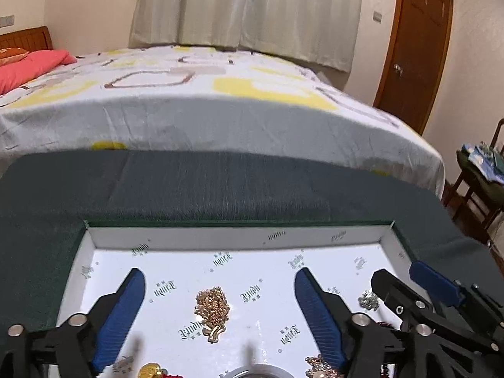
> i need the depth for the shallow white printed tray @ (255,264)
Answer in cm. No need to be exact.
The depth is 21 centimeters.
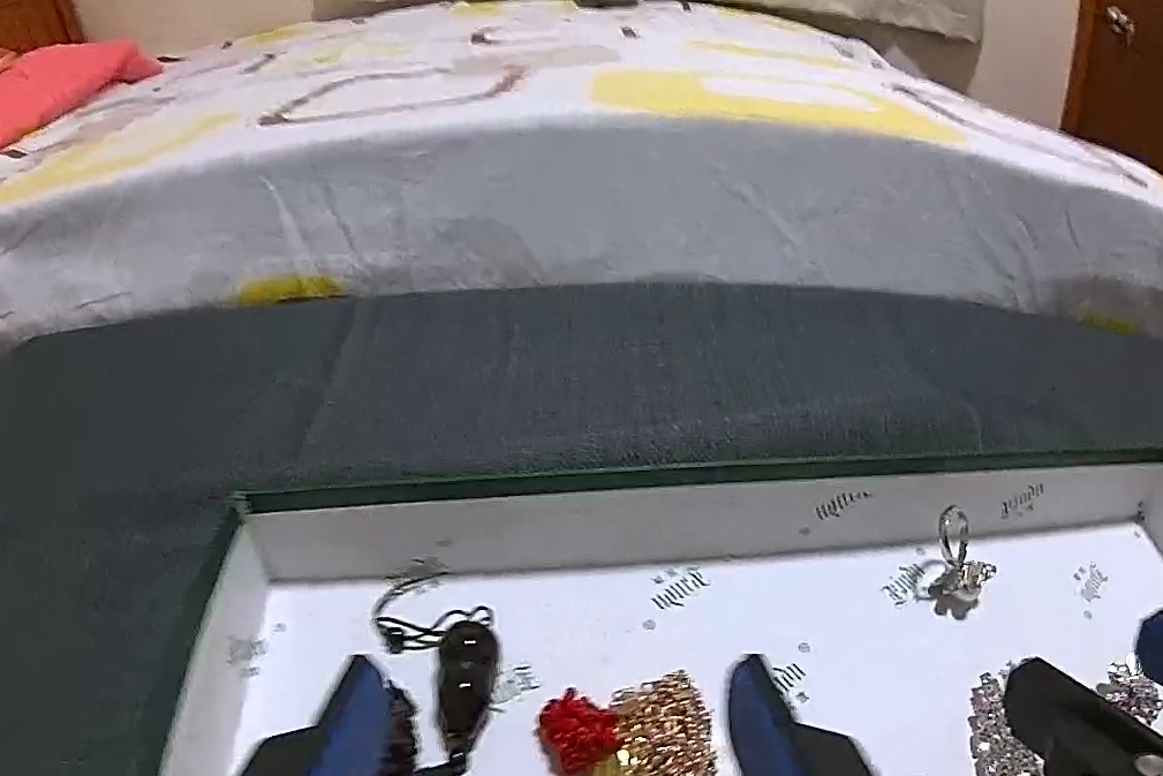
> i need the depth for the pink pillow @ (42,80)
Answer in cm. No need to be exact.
The depth is 87 centimeters.
